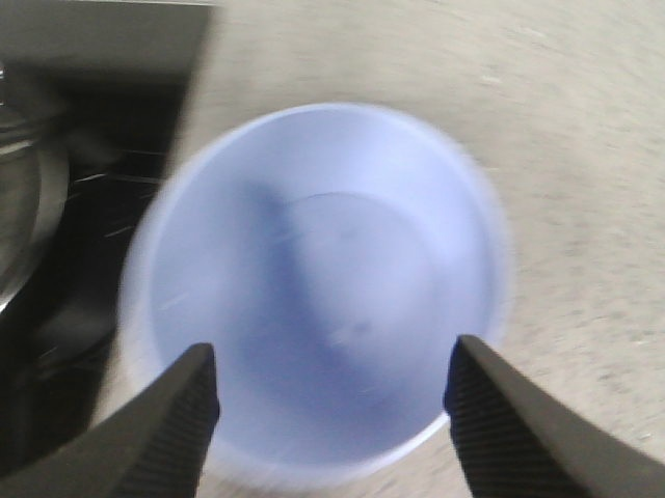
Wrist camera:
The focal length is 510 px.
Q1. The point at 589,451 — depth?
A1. approximately 7.0 centimetres

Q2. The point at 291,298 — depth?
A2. approximately 26.1 centimetres

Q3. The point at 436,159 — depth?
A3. approximately 20.8 centimetres

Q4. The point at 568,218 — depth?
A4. approximately 26.4 centimetres

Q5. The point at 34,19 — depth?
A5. approximately 36.2 centimetres

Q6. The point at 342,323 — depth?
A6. approximately 25.3 centimetres

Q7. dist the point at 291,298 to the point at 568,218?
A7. approximately 14.9 centimetres

